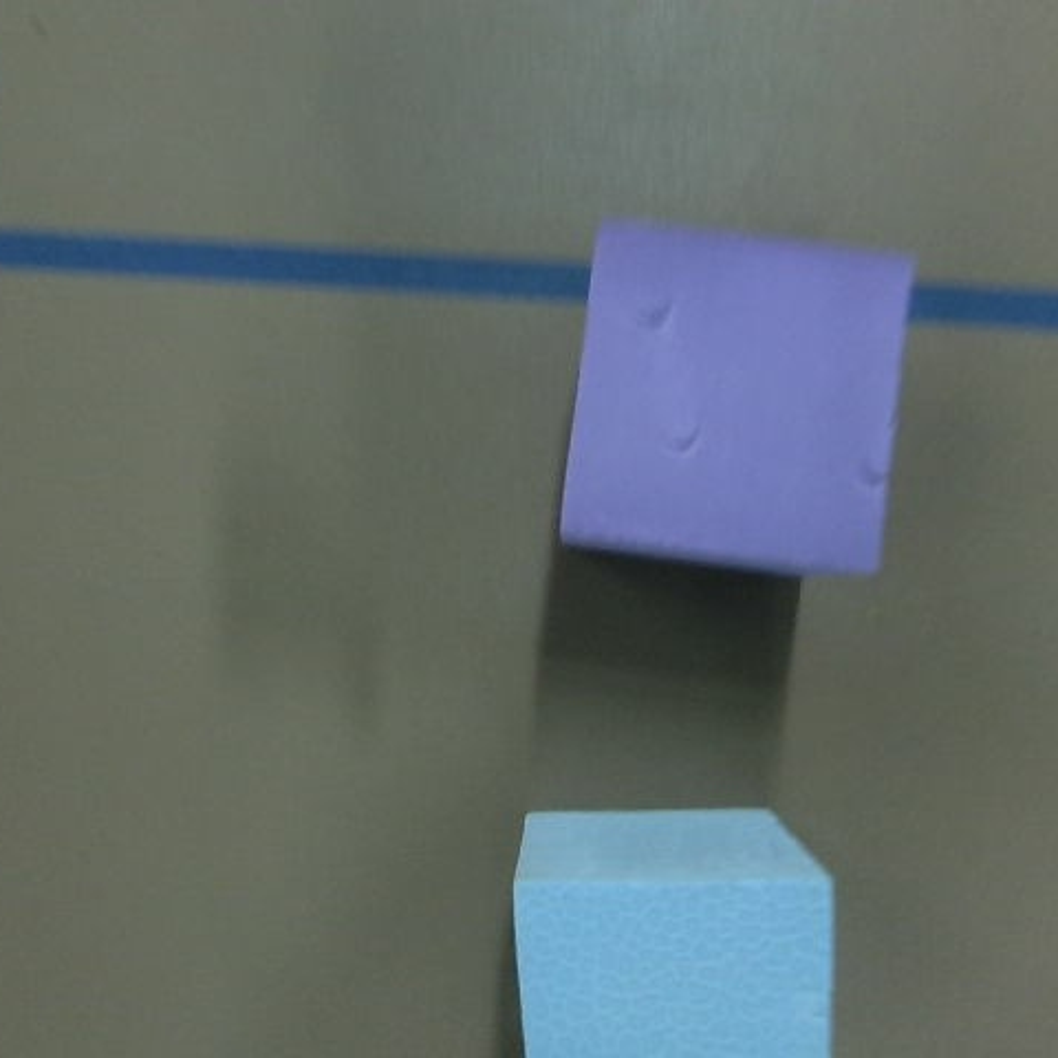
please estimate depth for the purple block
Answer in millimetres. Return JSON. Answer: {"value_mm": 211}
Would you mind estimating how wide the purple block is? Answer in millimetres. Return JSON. Answer: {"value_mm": 66}
